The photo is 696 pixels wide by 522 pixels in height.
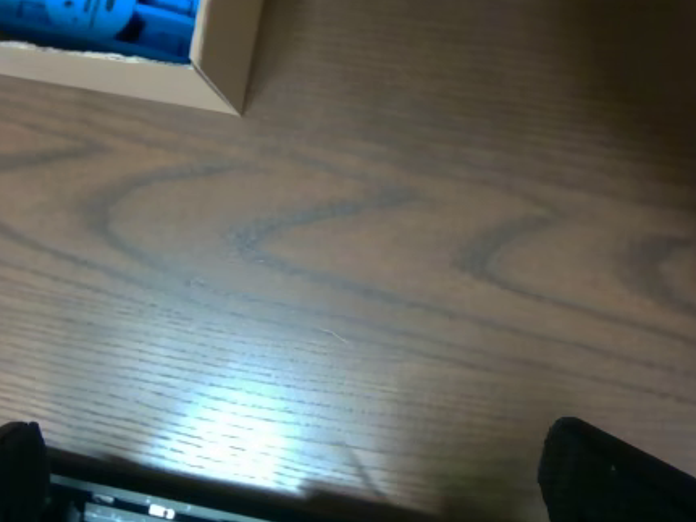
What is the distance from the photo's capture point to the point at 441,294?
1.062ft

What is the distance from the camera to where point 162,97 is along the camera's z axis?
30.2 cm

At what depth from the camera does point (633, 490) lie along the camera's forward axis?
0.245ft

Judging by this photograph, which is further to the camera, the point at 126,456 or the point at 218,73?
the point at 126,456

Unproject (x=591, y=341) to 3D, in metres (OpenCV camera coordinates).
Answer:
(0.143, 0.048, 0.326)

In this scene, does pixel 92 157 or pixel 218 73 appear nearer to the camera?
pixel 218 73

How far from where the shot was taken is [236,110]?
0.305 m

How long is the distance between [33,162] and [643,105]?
37.1 centimetres

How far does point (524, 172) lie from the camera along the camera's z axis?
32.1cm

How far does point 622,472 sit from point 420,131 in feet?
0.865

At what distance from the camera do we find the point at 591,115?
1.051 ft

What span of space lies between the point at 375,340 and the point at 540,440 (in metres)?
0.116

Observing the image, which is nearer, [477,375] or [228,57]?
[228,57]

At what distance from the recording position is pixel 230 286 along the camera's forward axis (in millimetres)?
321

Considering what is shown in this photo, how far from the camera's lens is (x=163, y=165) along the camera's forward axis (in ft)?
1.039

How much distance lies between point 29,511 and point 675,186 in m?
0.351

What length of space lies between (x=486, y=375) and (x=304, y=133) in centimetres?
18.3

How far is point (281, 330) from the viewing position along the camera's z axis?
0.323 metres

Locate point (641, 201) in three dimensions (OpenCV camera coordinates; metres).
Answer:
(0.169, -0.034, 0.323)

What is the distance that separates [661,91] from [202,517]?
36.8cm

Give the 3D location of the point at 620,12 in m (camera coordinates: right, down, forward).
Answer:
(0.154, -0.142, 0.318)
